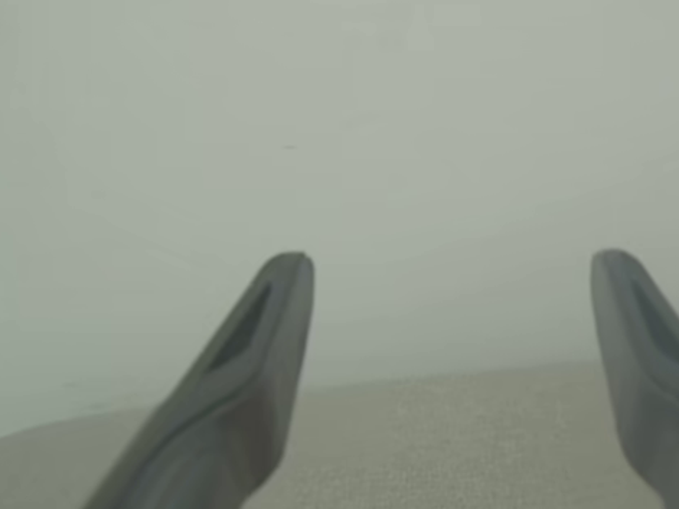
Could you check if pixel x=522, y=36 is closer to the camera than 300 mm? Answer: Nope
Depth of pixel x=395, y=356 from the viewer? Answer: 76.0 cm
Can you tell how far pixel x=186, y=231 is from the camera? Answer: 74.2 cm
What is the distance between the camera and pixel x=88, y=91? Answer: 70.6 cm
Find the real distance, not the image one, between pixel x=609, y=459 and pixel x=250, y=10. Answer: 49.1 cm
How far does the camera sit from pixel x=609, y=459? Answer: 40.2 cm
